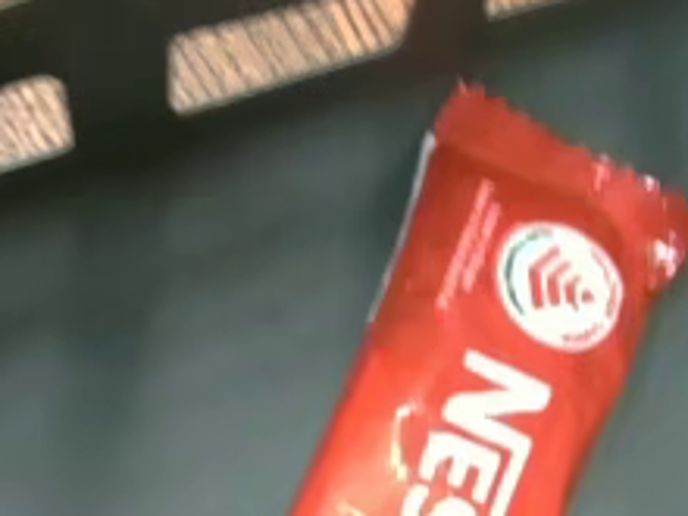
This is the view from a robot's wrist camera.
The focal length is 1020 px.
Input: distance camera pixel 82,264
Tell me briefly.
Output: Around 12.1 cm.
Input: How distant is pixel 667,489 from pixel 254,451? Tell me briefly.
Output: Estimated: 5.2 cm.
Input: Along the viewing direction, how far away is pixel 164,239? Tell me briefly.
Output: 12.3 cm, roughly.
